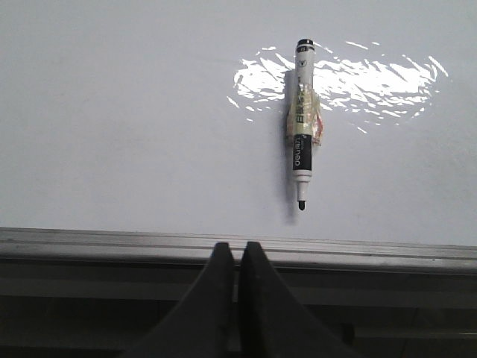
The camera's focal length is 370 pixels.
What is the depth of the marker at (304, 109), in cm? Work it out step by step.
True size ~ 12.9 cm
Endpoints: (297, 200), (310, 40)
Size in pixels = sqrt((310 - 297)**2 + (200 - 40)**2) = 161 px
Depth = focal length * true size / size in pixels = 370 * 12.9 / 161 = 29.6 cm
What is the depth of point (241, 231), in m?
0.287
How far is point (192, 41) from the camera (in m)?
0.331
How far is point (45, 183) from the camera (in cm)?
28.3
